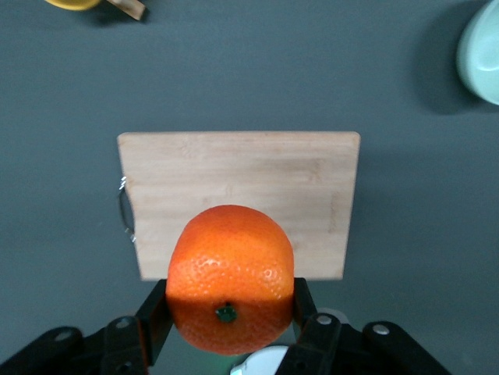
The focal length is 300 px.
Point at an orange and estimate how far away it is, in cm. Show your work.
Location: (231, 271)
Edge pixels: (230, 205), (230, 355)
Size in pixels = 355 − 205 = 150 px
True size ≈ 7.0 cm
Distance = focal length × true size ÷ size in pixels = 300 × 7.0 ÷ 150 = 14.0 cm
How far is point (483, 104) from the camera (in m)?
0.409
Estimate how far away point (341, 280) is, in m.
0.513
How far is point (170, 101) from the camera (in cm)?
40.6
